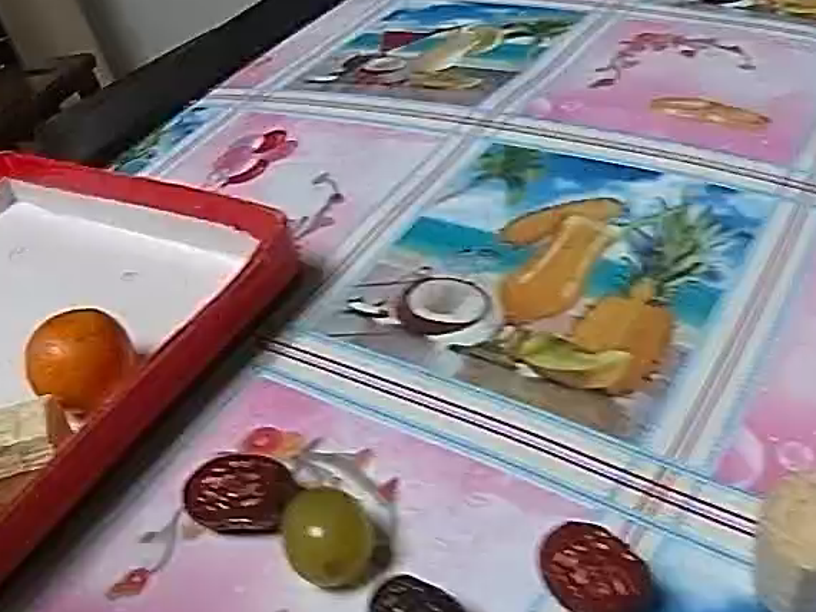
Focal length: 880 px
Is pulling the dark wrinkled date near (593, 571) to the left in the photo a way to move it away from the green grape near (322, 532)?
no

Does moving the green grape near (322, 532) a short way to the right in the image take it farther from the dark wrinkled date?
no

